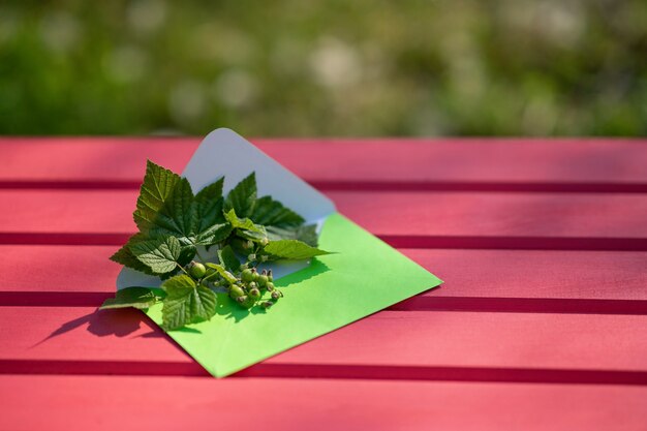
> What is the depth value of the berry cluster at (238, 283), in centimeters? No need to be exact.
Estimated at 70 centimeters.
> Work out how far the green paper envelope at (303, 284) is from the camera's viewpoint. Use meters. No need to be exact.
I'd estimate 0.71 meters.
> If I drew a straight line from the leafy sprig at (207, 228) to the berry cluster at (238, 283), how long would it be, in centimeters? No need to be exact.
Looks like 4 centimeters.
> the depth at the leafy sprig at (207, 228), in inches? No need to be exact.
Roughly 28 inches from the viewpoint.
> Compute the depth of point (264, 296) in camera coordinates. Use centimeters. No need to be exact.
Roughly 70 centimeters from the viewpoint.
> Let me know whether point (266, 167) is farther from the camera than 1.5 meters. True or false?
false
